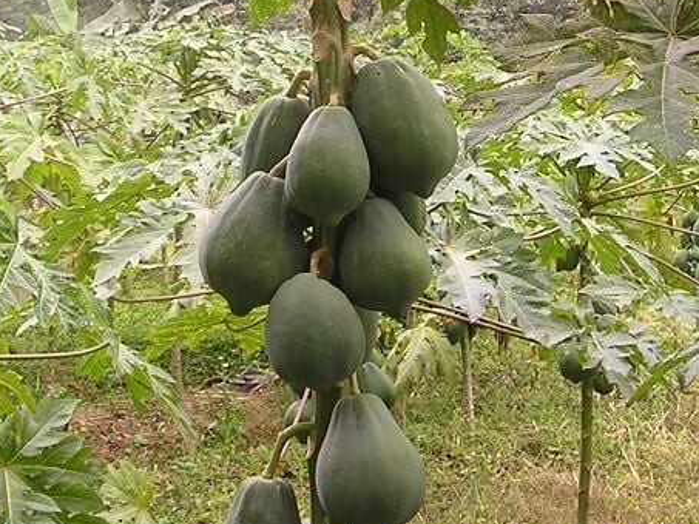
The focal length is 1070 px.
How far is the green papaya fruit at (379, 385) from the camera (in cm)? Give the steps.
Edges: (357, 373), (396, 395)
Physical size ≈ 6.0 cm
Size in pixels = √((396 - 357)² + (395 - 373)²) = 45 px
Depth = focal length · physical size / size in pixels = 1070 · 6.0 / 45 = 142.7 cm
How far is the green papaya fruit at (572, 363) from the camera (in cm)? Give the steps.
Edges: (572, 347), (572, 384)
Physical size ≈ 10.6 cm
Size in pixels = 384 - 347 = 37 px
Depth = focal length · physical size / size in pixels = 1070 · 10.6 / 37 = 306.5 cm
